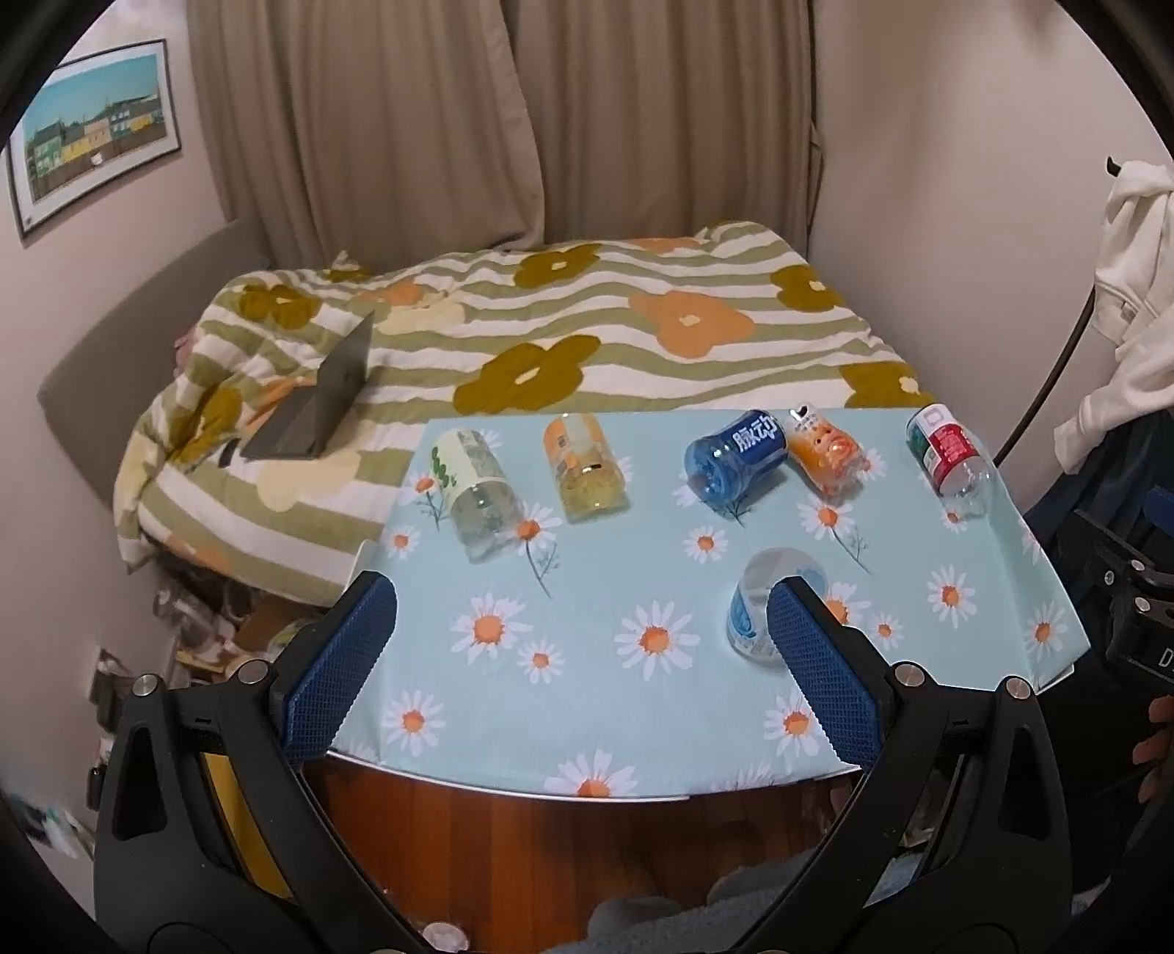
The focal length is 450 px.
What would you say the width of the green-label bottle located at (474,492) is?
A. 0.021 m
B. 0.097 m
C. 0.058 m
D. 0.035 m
C. 0.058 m
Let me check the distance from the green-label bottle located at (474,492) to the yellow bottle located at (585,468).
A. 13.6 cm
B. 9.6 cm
B. 9.6 cm
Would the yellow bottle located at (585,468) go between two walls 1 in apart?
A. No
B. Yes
A. No
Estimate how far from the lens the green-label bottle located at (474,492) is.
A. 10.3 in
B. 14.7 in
B. 14.7 in
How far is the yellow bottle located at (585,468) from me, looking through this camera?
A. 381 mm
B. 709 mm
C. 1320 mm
A. 381 mm
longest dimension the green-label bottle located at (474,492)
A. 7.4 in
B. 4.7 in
B. 4.7 in
